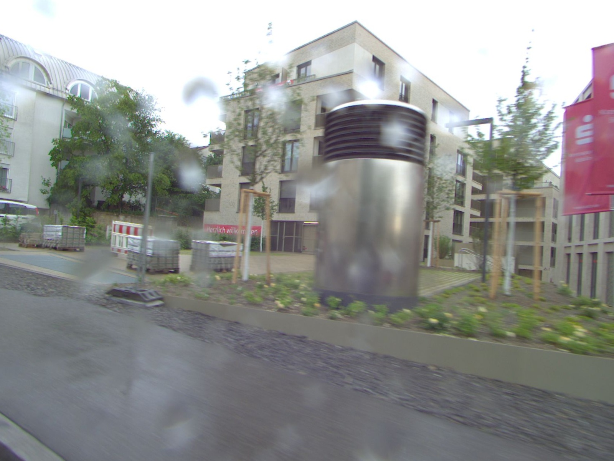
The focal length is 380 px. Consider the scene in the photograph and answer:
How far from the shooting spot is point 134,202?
40.4 meters

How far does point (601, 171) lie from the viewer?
24.7 ft

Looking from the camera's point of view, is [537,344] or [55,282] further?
[55,282]

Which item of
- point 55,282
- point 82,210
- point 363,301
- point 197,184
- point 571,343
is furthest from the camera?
point 197,184

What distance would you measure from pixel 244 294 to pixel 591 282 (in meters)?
28.8

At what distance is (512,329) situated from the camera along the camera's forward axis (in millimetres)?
5102

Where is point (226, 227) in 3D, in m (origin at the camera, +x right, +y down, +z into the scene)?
(-6.66, -0.24, 31.34)

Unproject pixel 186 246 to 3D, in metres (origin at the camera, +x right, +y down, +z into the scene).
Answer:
(-7.06, 0.89, 22.07)

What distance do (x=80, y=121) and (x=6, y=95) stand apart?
2654 cm

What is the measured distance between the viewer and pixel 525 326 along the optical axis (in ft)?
15.6

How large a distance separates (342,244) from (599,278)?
25.9 meters

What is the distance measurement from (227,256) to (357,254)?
18.8 ft

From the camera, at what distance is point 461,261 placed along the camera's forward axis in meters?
19.9

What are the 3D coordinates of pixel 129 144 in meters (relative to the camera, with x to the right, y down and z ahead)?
(-14.81, -6.88, 31.52)

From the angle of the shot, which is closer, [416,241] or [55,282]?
[416,241]

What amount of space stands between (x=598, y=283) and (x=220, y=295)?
26.8 meters

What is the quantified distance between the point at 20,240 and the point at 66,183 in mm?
16793

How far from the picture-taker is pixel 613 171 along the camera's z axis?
24.3 ft

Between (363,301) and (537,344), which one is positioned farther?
(363,301)

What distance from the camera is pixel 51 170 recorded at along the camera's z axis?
32.6 meters

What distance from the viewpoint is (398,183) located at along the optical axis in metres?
5.73

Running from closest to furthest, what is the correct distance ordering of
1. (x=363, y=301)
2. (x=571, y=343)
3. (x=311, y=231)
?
(x=571, y=343)
(x=363, y=301)
(x=311, y=231)

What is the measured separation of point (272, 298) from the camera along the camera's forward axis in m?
6.36
